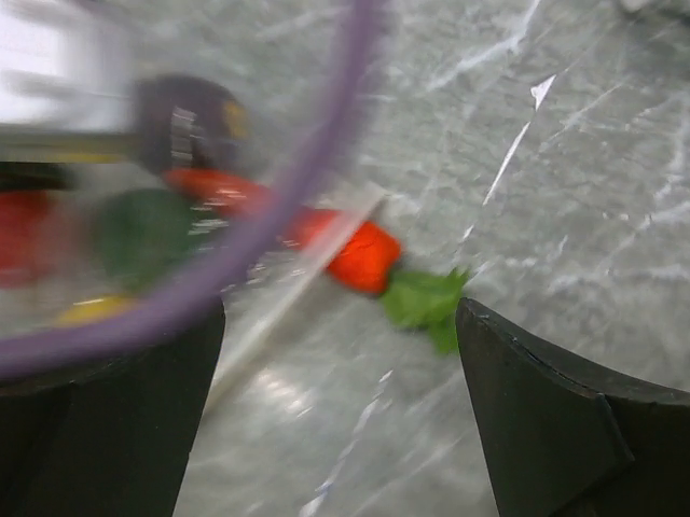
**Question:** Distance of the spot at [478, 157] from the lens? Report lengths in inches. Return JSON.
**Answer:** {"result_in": 10.7}

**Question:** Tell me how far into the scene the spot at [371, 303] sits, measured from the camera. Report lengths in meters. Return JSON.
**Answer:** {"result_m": 0.266}

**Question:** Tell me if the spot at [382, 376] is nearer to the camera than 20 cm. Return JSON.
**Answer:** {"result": false}

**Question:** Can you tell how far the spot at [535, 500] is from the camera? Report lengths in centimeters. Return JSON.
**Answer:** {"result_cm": 8.5}

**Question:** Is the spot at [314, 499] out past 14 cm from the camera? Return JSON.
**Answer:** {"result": true}

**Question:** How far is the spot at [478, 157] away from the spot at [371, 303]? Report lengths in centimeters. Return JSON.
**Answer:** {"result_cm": 11.6}

